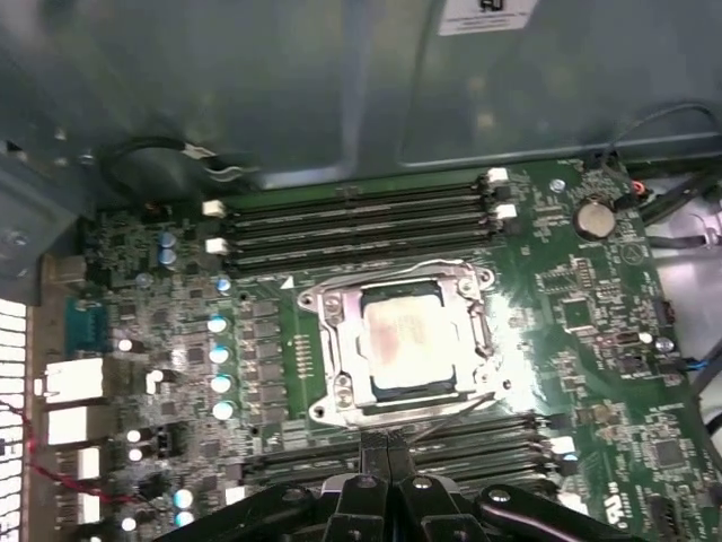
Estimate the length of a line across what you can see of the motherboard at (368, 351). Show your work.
Actual size ≈ 30.5 cm
Endpoints: (64, 351), (676, 351)
Size in the image = 676 − 64 = 612 px
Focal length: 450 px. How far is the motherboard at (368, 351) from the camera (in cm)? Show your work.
Depth = focal length × actual size / size in the image = 450 × 30.5 / 612 = 22.4 cm
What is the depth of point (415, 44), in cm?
15.4
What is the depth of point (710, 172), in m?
0.261
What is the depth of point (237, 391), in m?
0.218
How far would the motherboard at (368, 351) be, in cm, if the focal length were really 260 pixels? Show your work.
Depth = focal length × actual size / size in the image = 260 × 30.5 / 612 = 13.0 cm
